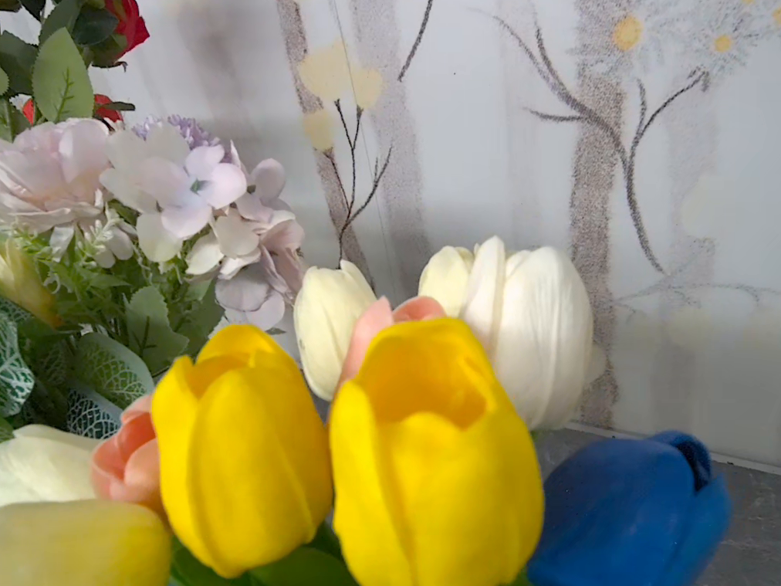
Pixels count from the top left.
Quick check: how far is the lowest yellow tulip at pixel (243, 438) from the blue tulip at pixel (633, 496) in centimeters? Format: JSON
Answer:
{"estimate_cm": 7.3}
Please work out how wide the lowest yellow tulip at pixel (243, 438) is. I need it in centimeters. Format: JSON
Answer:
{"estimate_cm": 3.1}
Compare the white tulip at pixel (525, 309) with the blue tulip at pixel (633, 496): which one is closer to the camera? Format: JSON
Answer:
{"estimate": "blue tulip"}
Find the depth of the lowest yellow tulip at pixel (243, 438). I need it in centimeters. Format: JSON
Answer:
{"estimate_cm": 9.3}
